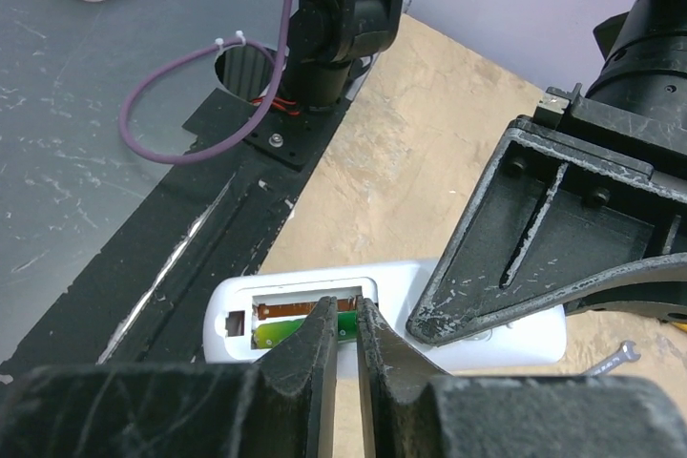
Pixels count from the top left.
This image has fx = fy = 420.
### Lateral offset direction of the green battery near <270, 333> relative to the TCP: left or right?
Left

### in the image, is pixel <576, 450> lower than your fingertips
Yes

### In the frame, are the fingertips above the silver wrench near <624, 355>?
Yes

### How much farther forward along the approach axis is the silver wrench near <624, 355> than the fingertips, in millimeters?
113 millimeters

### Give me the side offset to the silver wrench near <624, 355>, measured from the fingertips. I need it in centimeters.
Right: 28 centimeters

